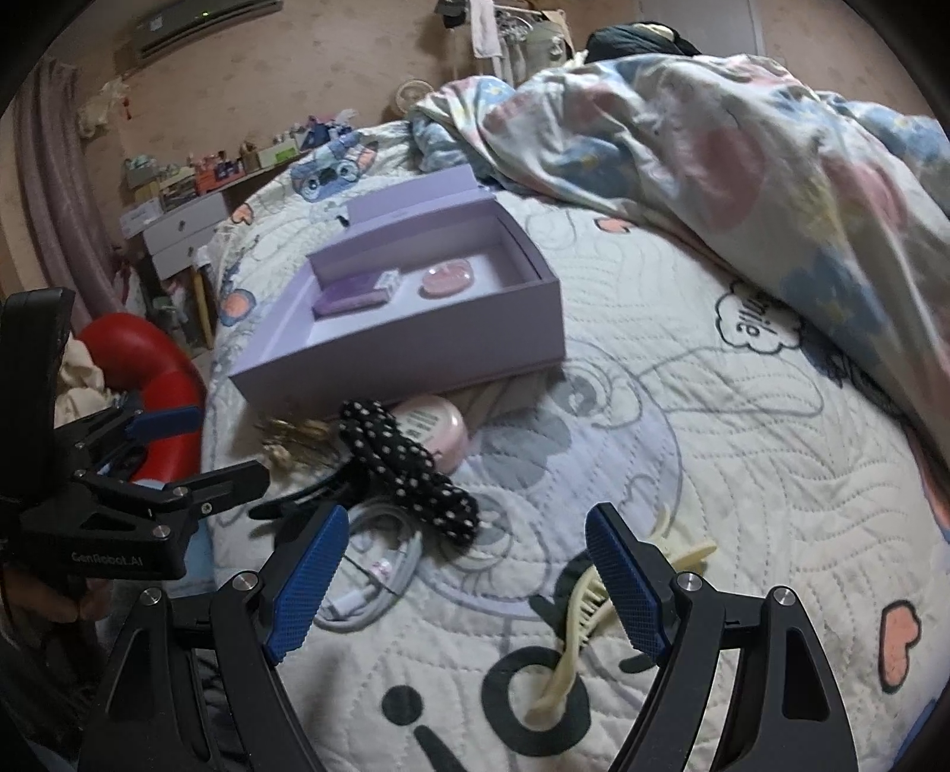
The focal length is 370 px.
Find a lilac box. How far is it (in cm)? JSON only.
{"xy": [407, 347], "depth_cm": 20.9}
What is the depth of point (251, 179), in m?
1.170
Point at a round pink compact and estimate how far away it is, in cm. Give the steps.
Location: (443, 279)
Edges: (421, 287), (473, 270)
Size in the image = sqrt((473 - 421)**2 + (287 - 270)**2) = 55 px
Real size ~ 5.1 cm
Distance from the camera = focal length * real size / size in the image = 370 * 5.1 / 55 = 34.3 cm
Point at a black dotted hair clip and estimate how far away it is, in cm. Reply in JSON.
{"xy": [393, 459], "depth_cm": 17.4}
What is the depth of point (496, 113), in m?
0.562
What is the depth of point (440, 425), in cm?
20.3
